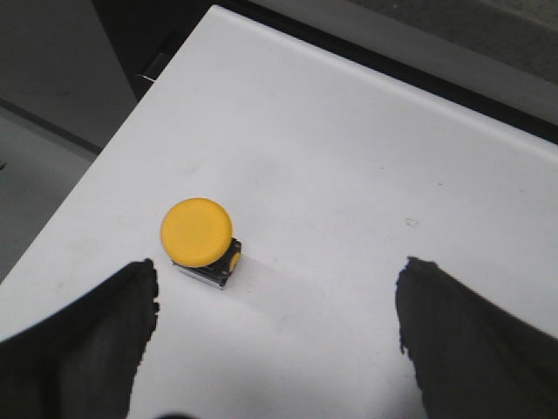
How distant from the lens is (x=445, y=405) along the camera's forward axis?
9.6cm

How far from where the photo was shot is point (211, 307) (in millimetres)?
284

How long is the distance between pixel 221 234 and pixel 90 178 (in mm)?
146

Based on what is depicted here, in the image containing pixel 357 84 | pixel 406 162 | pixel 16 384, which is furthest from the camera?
pixel 357 84

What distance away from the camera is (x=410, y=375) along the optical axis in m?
0.27

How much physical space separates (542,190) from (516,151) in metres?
0.04

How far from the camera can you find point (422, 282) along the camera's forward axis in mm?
110

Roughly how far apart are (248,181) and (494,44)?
0.20 meters

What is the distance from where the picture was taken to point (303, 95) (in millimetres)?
357

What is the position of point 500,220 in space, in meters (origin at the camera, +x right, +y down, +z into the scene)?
(0.162, 0.022, 0.318)

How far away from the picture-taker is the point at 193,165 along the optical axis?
32.7cm

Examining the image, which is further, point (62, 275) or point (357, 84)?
point (357, 84)

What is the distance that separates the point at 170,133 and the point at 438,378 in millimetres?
281

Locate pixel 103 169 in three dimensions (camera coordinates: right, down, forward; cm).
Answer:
(-13.2, -1.5, 32.2)

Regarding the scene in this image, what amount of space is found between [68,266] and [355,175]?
214mm

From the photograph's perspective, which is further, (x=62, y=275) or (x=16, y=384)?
(x=62, y=275)

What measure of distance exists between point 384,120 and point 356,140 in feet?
0.10

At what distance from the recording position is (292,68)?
14.50 inches

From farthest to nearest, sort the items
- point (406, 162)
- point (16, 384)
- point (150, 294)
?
1. point (406, 162)
2. point (150, 294)
3. point (16, 384)

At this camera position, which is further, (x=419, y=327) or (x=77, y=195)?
(x=77, y=195)

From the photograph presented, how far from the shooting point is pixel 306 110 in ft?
1.15

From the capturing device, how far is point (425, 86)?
1.189ft

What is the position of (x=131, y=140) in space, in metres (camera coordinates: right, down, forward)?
(-0.115, -0.038, 0.333)
